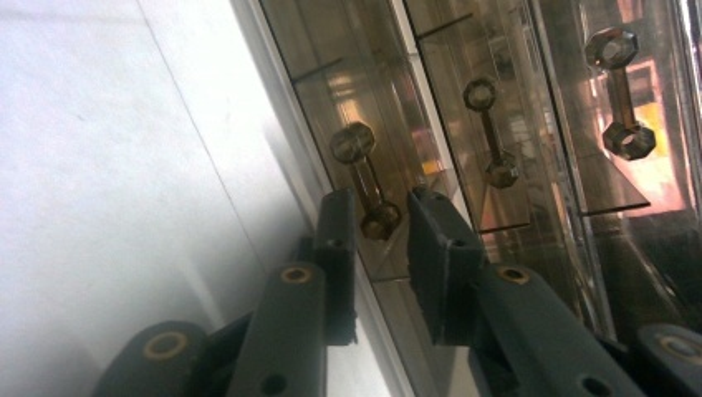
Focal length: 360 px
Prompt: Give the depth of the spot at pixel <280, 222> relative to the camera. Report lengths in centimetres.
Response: About 9.9 cm.

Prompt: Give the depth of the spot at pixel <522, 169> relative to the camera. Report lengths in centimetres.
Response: About 11.7 cm.

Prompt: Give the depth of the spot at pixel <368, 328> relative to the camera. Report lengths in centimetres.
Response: About 11.2 cm.

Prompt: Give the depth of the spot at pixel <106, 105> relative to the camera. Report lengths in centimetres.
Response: About 6.5 cm.

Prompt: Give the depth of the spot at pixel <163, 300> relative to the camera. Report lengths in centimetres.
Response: About 6.7 cm.

